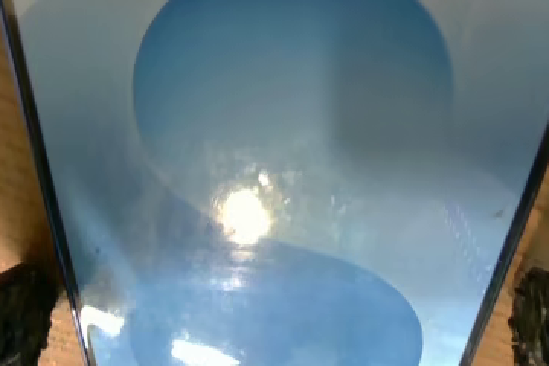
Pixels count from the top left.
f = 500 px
* **the phone at x=304, y=12 depth estimate:** 6.8 cm
* **the phone at x=304, y=12 side-to-side offset:** right: 0.3 cm
